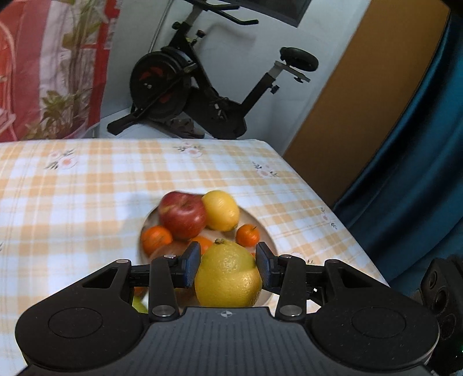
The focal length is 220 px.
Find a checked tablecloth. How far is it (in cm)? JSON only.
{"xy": [87, 188], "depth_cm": 29.1}
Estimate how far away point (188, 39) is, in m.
0.97
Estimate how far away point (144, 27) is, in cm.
104.3
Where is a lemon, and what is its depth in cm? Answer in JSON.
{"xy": [221, 210], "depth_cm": 29.7}
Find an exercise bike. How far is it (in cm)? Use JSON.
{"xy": [188, 87], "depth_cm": 112.2}
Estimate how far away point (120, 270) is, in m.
0.08
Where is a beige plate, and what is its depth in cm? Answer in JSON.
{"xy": [249, 215], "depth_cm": 34.3}
